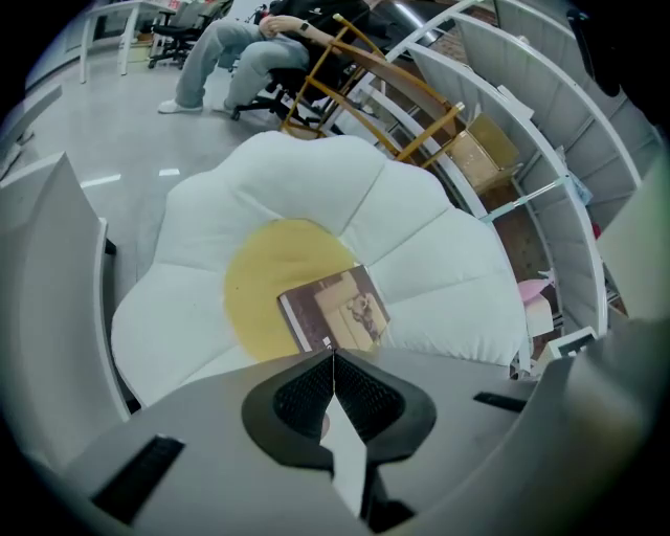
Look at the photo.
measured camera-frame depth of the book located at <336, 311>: 26.7 centimetres
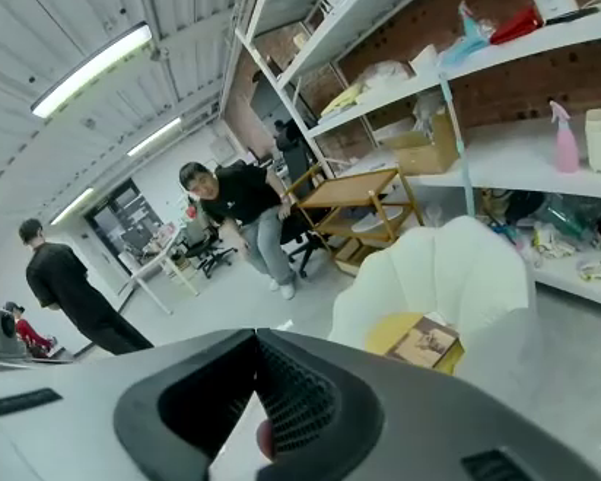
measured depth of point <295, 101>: 145.8 centimetres
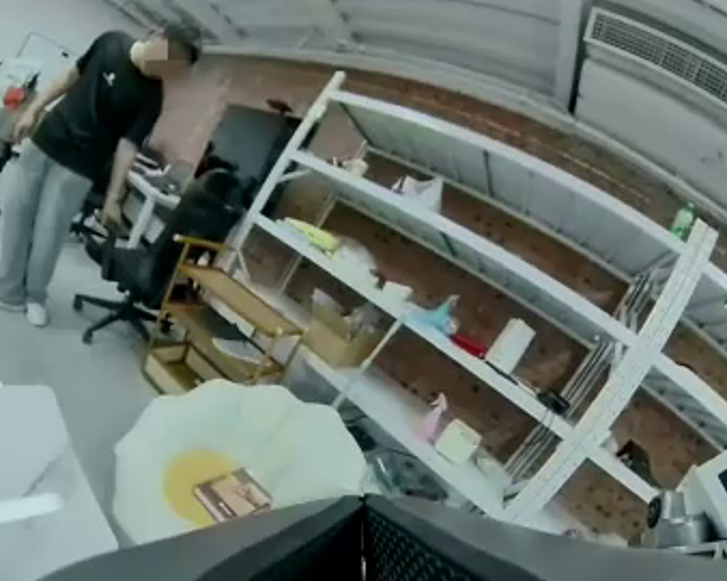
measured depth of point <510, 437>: 163.2 centimetres
